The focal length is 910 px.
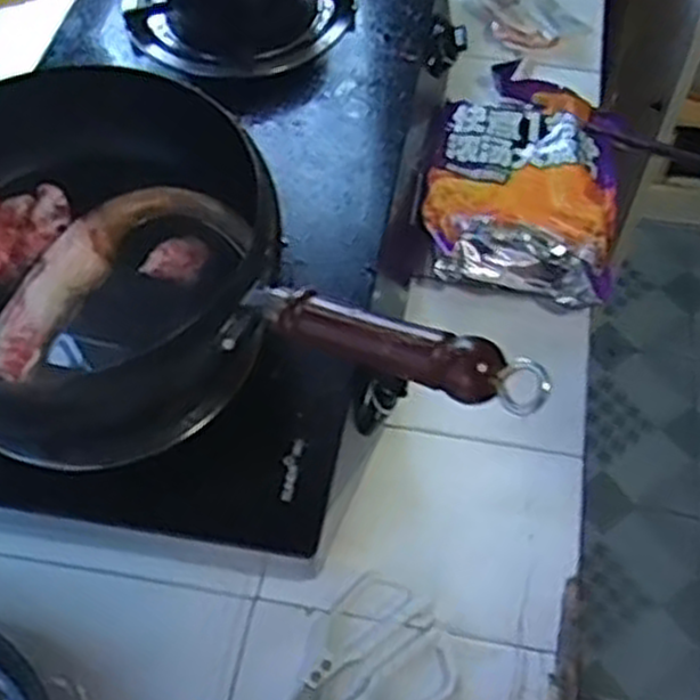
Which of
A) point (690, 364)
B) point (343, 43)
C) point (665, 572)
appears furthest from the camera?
point (690, 364)

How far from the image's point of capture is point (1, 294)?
2.113ft

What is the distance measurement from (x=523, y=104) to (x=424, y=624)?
49.3cm

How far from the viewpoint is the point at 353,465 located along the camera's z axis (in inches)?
25.71

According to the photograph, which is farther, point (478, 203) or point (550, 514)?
point (478, 203)

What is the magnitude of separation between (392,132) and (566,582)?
15.85 inches

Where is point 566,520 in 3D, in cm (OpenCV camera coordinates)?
(16.2, 12.7, 68.6)

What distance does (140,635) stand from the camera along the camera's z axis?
642 millimetres

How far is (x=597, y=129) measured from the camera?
857 millimetres

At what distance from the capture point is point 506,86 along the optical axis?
0.875m

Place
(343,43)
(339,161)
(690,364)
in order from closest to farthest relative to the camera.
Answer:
(339,161) < (343,43) < (690,364)

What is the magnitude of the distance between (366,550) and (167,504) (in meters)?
0.149

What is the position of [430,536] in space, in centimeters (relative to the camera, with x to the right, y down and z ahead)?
(6.0, 13.6, 67.8)

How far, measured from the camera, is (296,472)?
626 mm

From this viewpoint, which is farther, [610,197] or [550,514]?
[610,197]

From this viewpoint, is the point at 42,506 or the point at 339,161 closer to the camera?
the point at 42,506

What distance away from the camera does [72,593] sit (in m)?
0.656

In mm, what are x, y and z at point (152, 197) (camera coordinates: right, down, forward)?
(-149, -115, 686)

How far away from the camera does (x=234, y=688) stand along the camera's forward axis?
62.3cm

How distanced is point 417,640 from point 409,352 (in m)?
0.253

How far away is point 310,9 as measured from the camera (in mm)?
881

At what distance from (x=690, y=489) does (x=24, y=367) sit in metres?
1.143

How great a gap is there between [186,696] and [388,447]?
22.3 cm
